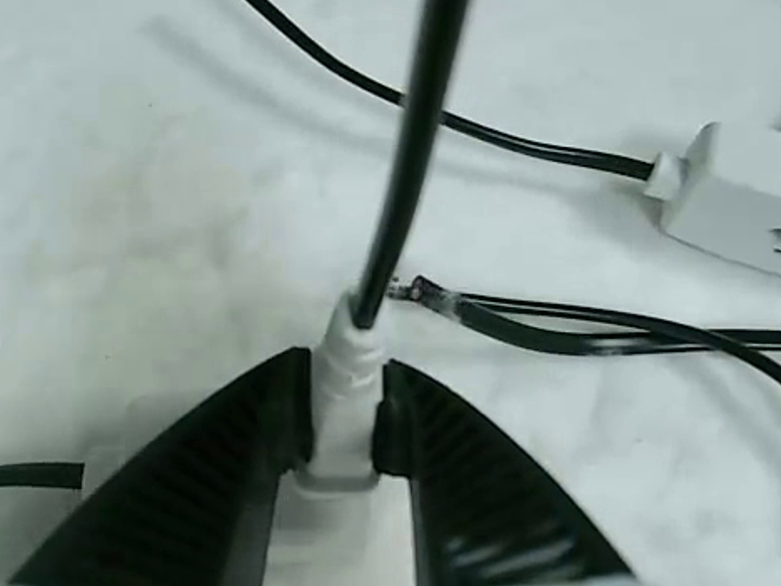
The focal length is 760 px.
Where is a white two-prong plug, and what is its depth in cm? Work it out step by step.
Pixel: (347, 354)
Edges: (311, 392), (380, 397)
Size in pixels = √((380 − 311)² + (397 − 392)²) = 69 px
Real size ≈ 1.2 cm
Distance from the camera = focal length × real size / size in pixels = 760 × 1.2 / 69 = 13.2 cm
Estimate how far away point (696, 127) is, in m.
0.227
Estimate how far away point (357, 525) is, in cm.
15.1
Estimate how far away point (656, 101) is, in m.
0.232
